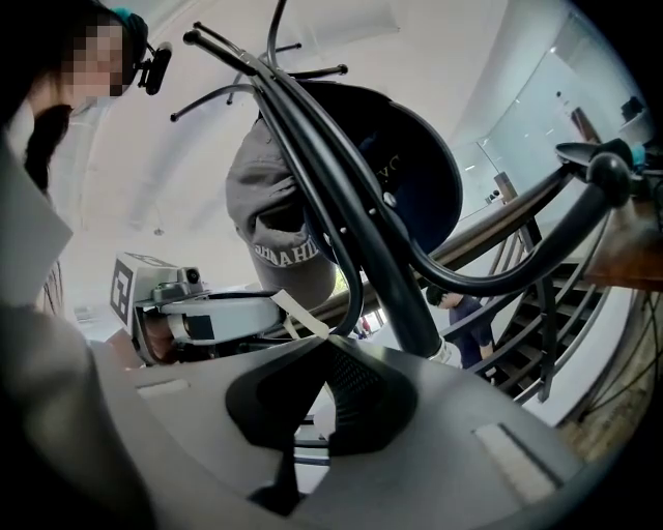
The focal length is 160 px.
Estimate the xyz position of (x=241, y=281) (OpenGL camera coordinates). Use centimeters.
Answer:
(-285.1, -65.8, -466.9)

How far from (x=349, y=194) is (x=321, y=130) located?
0.212 ft

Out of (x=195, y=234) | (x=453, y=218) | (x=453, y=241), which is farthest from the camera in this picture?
(x=195, y=234)

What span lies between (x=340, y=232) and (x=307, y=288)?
0.358 feet

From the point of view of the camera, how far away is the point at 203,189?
2426 millimetres

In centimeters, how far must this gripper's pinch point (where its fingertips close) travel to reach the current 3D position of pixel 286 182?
14.1

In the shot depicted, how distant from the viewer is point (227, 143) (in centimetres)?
189.5

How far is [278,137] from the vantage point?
130mm

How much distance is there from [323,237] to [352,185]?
0.165 ft

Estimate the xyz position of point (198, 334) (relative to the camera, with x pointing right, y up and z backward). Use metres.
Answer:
(-0.101, -0.057, -0.093)

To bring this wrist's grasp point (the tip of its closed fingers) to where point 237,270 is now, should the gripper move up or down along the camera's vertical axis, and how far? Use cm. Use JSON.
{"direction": "down", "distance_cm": 25.6}

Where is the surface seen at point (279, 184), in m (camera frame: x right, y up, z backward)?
(-0.051, 0.076, -0.144)

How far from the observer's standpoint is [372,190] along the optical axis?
95mm

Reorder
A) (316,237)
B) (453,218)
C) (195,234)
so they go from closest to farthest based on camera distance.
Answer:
(453,218) < (316,237) < (195,234)

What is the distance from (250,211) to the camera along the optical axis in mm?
123

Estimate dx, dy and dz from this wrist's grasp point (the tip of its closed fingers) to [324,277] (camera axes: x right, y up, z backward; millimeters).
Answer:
(0, 30, -105)

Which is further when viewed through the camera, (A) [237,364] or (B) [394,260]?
(B) [394,260]

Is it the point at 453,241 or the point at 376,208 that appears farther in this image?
the point at 453,241

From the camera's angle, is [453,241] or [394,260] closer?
[394,260]

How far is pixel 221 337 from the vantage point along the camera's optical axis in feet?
0.324

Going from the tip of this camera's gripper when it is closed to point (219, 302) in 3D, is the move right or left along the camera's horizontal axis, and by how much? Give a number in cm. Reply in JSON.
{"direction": "left", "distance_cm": 7.7}

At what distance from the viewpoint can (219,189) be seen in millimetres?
2687

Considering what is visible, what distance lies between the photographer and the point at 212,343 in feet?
0.317

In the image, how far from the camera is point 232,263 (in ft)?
13.990

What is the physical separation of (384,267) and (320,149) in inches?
4.14

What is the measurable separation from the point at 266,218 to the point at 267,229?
0.013 m

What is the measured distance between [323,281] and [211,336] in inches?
5.70
